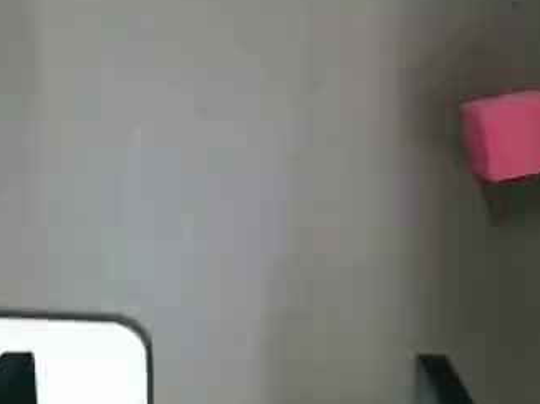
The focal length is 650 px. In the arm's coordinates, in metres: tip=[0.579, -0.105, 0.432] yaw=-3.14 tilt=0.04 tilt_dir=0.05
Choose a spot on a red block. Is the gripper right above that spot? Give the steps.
Red block: at (515, 139)
Going straight down, the gripper lands at: (279, 151)
Offset right in the picture ≈ 0.190 m
Offset up in the picture ≈ 0.018 m
Picture right, in the arm's axes = (cos(yaw), sin(yaw)) = (cos(-3.14), sin(-3.14)) = (-1.000, -0.002)
Picture up, in the arm's axes = (-sin(yaw), cos(yaw)) = (0.002, -1.000)
Move = offset right · picture right + offset up · picture up = 0.190 · (-1.000, -0.002) + 0.018 · (0.002, -1.000) = (-0.190, -0.018) m
Target = tip + move = (0.579, -0.105) + (-0.190, -0.018) = (0.389, -0.123) m
Length of the move = √((-0.190)² + (-0.018)²) = 0.191 m
Lined up (within 0.02 m)? 0.191 ≥ 0.02, so no
